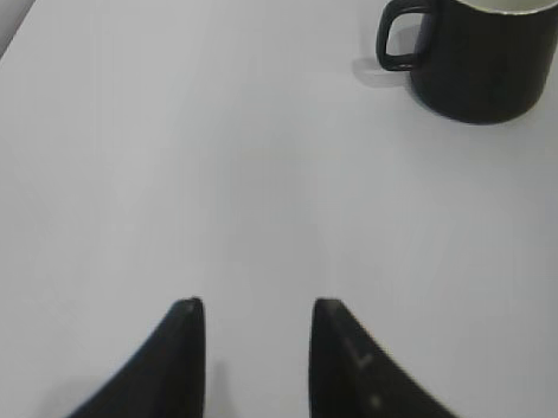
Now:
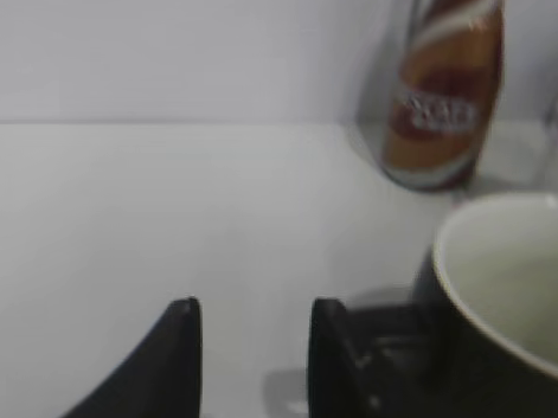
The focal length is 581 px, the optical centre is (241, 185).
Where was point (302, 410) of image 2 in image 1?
[374, 73]
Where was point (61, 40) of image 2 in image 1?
out of view
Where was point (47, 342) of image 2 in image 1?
[236, 48]
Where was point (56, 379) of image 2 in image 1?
[244, 62]
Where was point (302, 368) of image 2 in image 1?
[373, 58]
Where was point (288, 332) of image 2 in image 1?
[366, 43]
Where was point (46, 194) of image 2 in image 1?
out of view
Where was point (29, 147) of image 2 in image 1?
out of view
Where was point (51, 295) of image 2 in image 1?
[232, 29]
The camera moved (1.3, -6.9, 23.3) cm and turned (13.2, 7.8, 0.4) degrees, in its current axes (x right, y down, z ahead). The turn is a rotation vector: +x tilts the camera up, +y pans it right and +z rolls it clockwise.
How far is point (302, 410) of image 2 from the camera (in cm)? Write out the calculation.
Match in image 1: (374, 73)
Lens distortion: small
With the camera's turn undone = (374, 73) rotated by (-13.2, -7.8, -0.4) degrees = (291, 209)
Shift in y = 209 - 410 = -201 px
Pixels from centre = 209 - 185 = 24 px
Depth = (focal length * move down - pixels from centre * move ahead) / shift = (581 * (-6.9) - 24 * 23.3) / (-201) = (-4008.9 - 559.2) / (-201) = -4568.1 / (-201) = 22.7 cm
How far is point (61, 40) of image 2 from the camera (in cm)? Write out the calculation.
Match in image 1: out of view, so can't triangulate
Depth ≈ 38.0 cm
